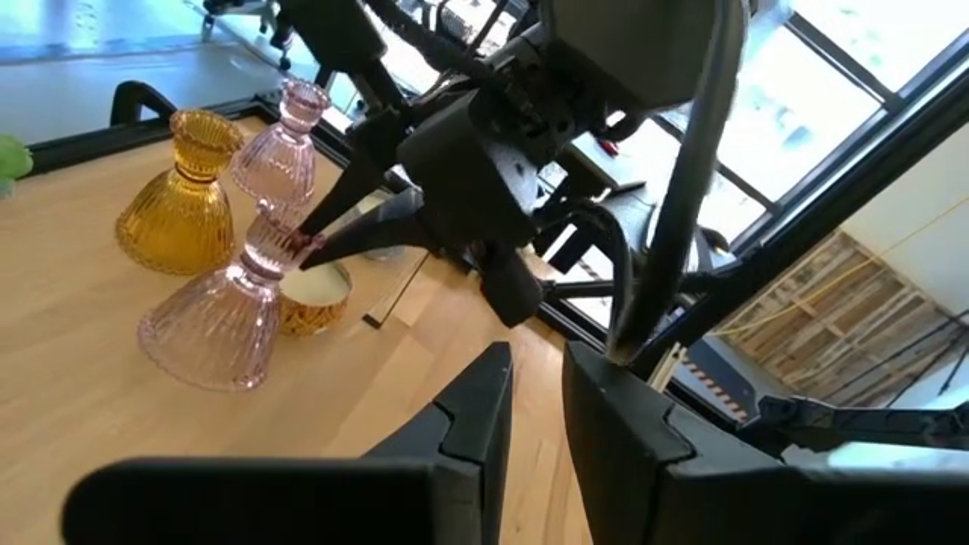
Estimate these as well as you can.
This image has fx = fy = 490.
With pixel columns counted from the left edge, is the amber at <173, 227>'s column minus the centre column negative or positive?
negative
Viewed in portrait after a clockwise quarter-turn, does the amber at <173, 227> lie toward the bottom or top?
top
